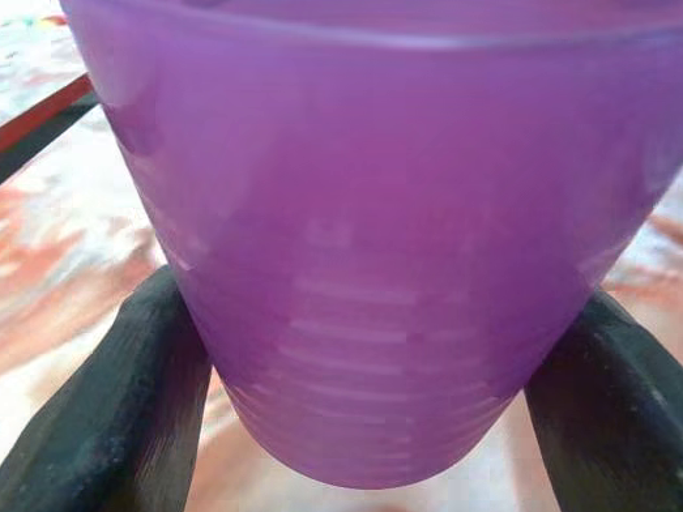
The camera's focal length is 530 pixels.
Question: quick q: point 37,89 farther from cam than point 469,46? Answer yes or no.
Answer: yes

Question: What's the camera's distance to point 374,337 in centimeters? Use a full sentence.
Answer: In camera coordinates, point 374,337 has a depth of 5.7cm.

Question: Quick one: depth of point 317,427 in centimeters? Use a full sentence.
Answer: Point 317,427 is at a depth of 7.5cm.

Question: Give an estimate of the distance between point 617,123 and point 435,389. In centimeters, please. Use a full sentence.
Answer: A string stretched from point 617,123 to point 435,389 would measure 3.6cm.

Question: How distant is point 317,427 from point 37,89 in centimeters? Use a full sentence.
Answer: The Euclidean distance from point 37,89 to point 317,427 measures 58.0cm.

